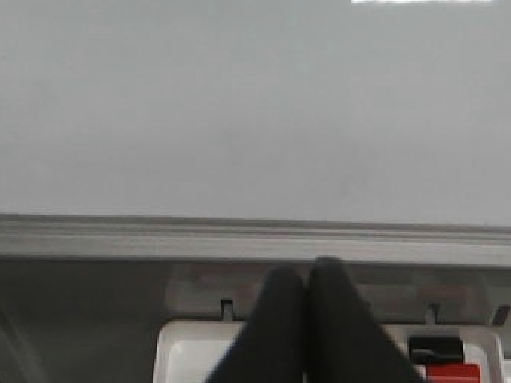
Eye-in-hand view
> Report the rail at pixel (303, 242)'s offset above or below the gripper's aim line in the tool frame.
It's 8.7 centimetres down in the gripper's frame.
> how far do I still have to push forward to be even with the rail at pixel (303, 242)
The rail at pixel (303, 242): 17.1 centimetres.
